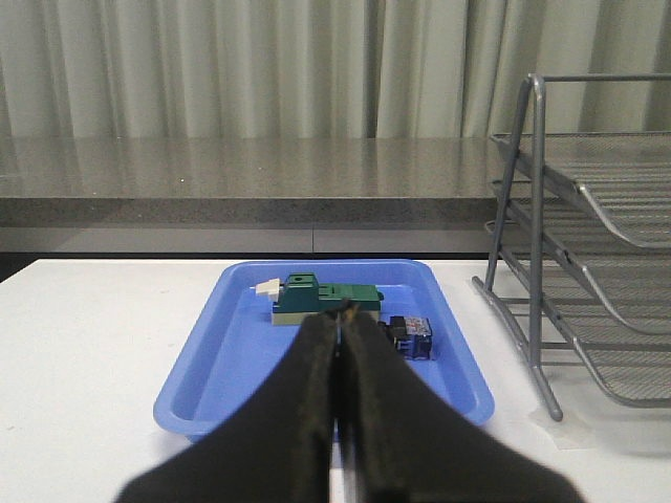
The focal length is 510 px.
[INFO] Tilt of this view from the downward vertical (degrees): 69
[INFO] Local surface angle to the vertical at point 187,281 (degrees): 90
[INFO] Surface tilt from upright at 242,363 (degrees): 87
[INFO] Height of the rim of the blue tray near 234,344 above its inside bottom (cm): 3
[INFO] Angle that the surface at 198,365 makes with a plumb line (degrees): 28
